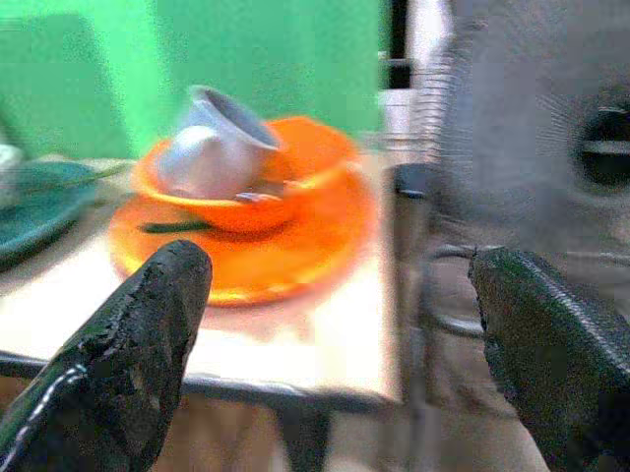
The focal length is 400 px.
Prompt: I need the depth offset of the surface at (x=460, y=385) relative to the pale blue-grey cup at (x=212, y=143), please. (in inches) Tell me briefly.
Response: 11.9 inches more distance.

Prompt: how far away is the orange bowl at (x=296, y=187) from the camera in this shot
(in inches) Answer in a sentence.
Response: I'd say 10.2 inches.

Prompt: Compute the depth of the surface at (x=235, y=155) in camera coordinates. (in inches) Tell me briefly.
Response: Estimated at 11.1 inches.

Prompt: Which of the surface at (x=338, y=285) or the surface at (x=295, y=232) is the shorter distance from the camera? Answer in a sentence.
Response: The surface at (x=338, y=285) is in front.

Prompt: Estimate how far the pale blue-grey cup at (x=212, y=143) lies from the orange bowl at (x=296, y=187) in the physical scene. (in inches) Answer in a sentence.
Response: I get 2.7 inches.

